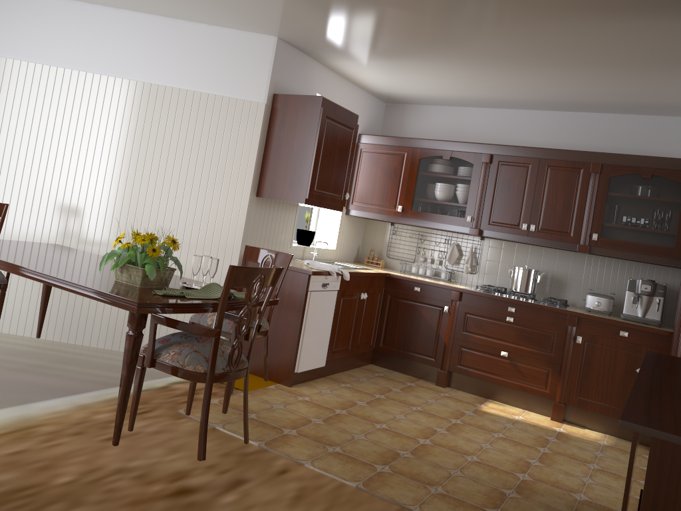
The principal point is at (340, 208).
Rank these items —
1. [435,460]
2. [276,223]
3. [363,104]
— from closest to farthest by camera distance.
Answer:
[435,460]
[276,223]
[363,104]

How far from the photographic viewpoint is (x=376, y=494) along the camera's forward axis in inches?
103

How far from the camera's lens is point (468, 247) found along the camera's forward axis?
5382 millimetres

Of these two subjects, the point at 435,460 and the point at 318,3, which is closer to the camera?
the point at 435,460

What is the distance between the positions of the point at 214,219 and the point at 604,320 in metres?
2.90

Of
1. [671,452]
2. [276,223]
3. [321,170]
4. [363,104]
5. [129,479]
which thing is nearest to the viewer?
[671,452]

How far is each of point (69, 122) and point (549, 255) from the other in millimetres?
3963

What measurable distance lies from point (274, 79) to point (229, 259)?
1372 mm

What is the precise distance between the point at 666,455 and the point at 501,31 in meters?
2.37

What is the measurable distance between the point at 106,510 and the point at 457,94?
4.09m

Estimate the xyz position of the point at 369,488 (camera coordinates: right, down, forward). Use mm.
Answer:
(131, 1266, 2658)

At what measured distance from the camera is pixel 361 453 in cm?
306

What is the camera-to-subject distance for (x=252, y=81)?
4.33 metres

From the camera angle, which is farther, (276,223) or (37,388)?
(276,223)

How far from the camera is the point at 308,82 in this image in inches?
187

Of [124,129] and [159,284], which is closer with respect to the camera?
[159,284]

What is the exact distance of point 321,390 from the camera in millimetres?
4065

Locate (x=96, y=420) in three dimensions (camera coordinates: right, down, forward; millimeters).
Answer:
(-1213, 1057, 2927)

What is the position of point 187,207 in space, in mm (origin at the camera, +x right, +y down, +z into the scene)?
(-1110, -9, 4276)

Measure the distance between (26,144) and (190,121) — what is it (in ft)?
3.89

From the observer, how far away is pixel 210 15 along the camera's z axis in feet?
13.5

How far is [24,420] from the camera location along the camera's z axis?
279 cm

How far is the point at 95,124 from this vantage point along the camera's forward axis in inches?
168
